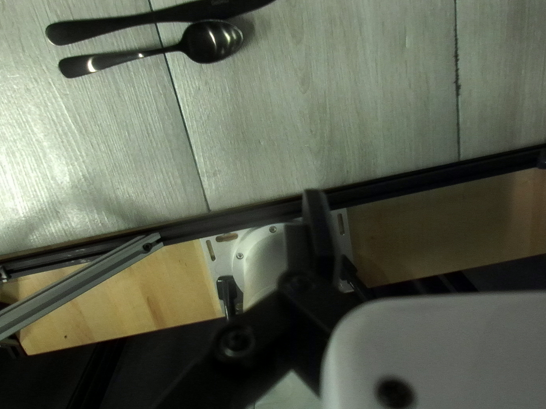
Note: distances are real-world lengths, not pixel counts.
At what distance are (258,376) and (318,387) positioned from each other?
0.70 inches

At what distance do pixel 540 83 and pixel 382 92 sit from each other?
0.576 ft

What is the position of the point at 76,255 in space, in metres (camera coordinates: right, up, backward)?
(-0.240, -0.063, -0.497)

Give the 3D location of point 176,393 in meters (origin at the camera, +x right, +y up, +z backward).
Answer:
(-0.021, -0.041, -0.089)

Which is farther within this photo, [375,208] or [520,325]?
[375,208]

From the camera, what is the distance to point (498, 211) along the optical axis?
508mm

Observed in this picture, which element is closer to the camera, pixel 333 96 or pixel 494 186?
pixel 333 96

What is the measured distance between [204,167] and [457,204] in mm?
312

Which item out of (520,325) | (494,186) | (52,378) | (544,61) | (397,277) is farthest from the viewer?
(52,378)

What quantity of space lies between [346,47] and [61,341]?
54.1 cm

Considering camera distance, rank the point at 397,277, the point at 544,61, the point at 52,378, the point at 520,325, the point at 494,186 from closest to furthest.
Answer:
the point at 520,325, the point at 544,61, the point at 494,186, the point at 397,277, the point at 52,378

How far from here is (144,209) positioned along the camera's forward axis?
494 mm

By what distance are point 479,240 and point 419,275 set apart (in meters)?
0.089

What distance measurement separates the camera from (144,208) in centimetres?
49.4

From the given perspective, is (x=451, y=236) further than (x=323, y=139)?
Yes

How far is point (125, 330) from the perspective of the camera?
56.8cm

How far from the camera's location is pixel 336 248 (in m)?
0.115

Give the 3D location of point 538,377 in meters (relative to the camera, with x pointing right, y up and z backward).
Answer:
(0.044, -0.029, -0.067)

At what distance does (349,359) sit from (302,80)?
1.311ft

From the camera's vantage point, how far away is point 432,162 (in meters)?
0.481

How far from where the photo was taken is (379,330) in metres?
0.077

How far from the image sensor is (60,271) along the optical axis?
509 mm

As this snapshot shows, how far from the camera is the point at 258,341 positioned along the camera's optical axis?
97 mm
